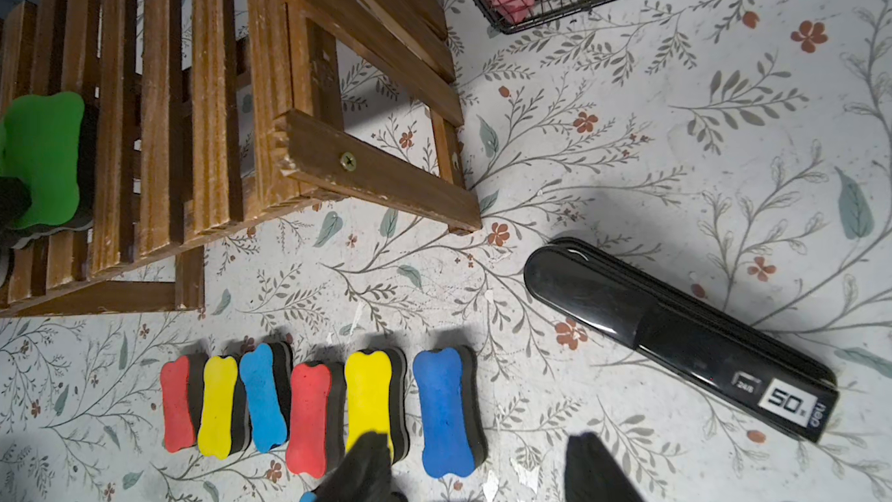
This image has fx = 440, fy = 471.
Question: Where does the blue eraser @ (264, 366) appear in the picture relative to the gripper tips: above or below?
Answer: above

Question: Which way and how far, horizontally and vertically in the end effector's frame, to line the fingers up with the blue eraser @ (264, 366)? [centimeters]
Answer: left 17.0 centimeters, down 16.8 centimeters

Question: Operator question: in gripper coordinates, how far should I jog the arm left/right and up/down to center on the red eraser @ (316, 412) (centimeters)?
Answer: left 11.9 centimeters, down 17.4 centimeters

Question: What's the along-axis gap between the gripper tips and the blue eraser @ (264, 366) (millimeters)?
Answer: approx. 188 millimeters

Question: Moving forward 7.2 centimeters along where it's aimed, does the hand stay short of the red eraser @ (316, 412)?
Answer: yes

